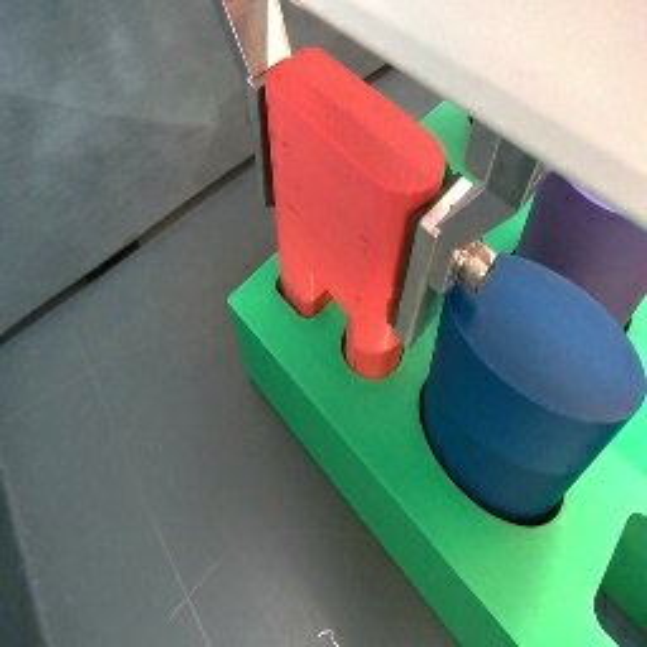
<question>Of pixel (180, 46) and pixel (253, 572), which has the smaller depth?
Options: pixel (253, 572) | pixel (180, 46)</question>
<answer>pixel (253, 572)</answer>
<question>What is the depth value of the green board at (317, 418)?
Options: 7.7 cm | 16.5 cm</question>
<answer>16.5 cm</answer>
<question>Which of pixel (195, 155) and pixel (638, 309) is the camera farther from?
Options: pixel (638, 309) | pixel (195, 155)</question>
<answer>pixel (195, 155)</answer>
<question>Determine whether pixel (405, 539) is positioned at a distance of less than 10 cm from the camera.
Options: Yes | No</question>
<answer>No</answer>
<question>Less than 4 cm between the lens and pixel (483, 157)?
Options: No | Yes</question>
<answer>No</answer>
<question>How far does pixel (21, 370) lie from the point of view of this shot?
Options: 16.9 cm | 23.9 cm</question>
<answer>23.9 cm</answer>
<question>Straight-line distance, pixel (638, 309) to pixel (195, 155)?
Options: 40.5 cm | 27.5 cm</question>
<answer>27.5 cm</answer>
